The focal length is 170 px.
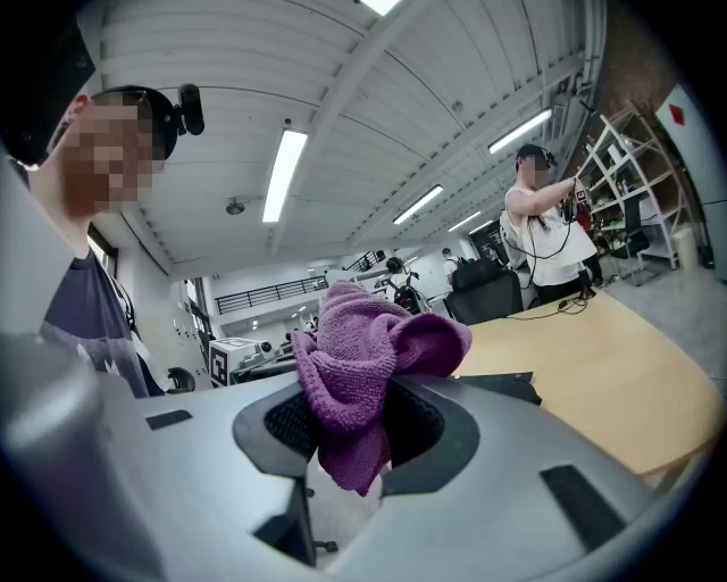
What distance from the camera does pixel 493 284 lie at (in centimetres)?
100.1

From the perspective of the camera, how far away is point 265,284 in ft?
13.943

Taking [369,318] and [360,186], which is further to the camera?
[360,186]

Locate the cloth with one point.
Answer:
(365,365)

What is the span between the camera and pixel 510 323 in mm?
781

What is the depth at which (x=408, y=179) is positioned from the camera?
9.142 ft

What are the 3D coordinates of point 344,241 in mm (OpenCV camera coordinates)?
(-423, -1236, 4343)

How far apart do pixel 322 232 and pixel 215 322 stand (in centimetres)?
370.5

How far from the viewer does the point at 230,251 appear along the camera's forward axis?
2957 millimetres

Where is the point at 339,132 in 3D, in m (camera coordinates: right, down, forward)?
(-0.250, -1.784, 1.548)

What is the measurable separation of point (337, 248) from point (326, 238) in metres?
0.398

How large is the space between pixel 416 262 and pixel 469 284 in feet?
13.431

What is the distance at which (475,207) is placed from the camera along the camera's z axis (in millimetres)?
4460

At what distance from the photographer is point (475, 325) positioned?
41.13 inches

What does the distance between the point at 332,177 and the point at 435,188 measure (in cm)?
177.1

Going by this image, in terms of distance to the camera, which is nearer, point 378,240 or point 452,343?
point 452,343

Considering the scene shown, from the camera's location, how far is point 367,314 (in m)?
0.105
